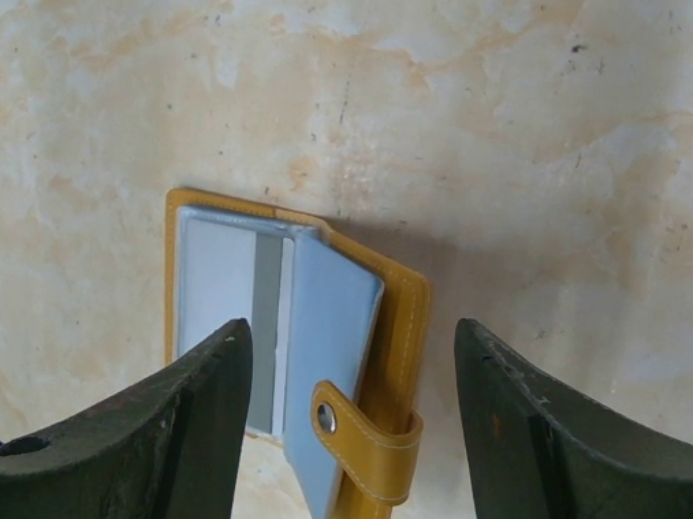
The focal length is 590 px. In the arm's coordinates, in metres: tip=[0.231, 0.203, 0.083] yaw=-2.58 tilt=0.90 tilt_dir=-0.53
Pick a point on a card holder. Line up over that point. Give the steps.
Card holder: at (371, 443)
Where the gripper would land: (395, 313)
Gap right in the image ≈ 0.000 m
Gap up in the image ≈ -0.033 m
Image right, in the arm's axes = (cos(yaw), sin(yaw)) = (cos(-2.58), sin(-2.58)) = (-0.846, -0.533)
Image up, in the arm's axes = (-sin(yaw), cos(yaw)) = (0.533, -0.846)
Move = gap right × image right + gap up × image up = 0.000 × (-0.846, -0.533) + (-0.033) × (0.533, -0.846) = (-0.018, 0.028) m
Goal = tip + move = (0.231, 0.203) + (-0.018, 0.028) = (0.213, 0.231) m
Distance to move = √((-0.018)² + 0.028²) = 0.033 m
Lined up before the move (within 0.02 m)? 0.033 ≥ 0.02, so no
